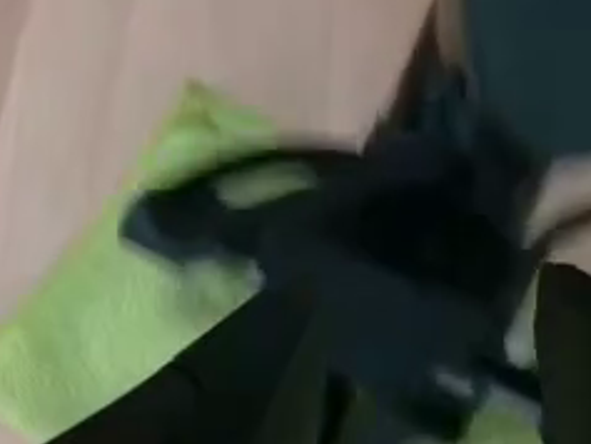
distant one of pixel x=480, y=8, pixel x=63, y=120	Pixel x=63, y=120.
distant one of pixel x=86, y=148, pixel x=138, y=412	Pixel x=86, y=148.
distant one of pixel x=577, y=390, pixel x=51, y=285	Pixel x=51, y=285.
pixel x=582, y=213 depth (from camera)	0.309 meters.
